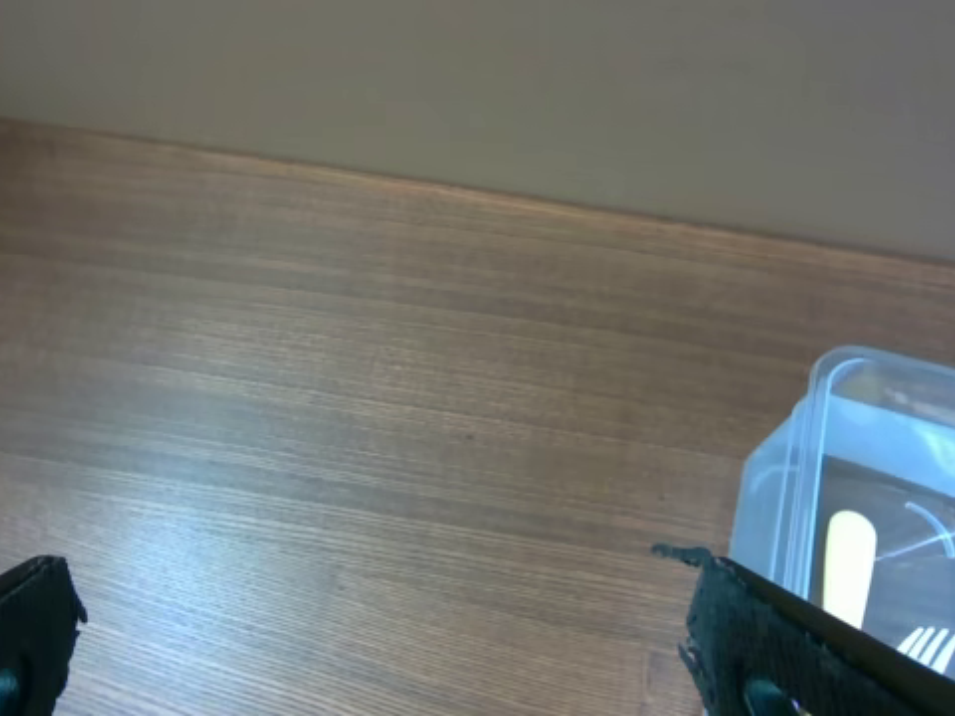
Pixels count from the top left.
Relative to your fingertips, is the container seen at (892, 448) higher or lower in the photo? In the photo, the container seen at (892, 448) appears higher than the fingertips.
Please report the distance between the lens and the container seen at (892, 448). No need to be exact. The distance between the lens and the container is 327mm.
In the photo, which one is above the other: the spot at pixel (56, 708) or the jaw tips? In the photo, the jaw tips are above the spot at pixel (56, 708).
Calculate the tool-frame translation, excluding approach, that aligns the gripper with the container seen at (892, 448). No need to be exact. The sideways and vertical offset from the gripper's axis to the container seen at (892, 448) is 259mm right and 113mm down.
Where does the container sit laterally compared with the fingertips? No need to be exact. For the fingers to line up with the container, the hand should shift 259mm right.
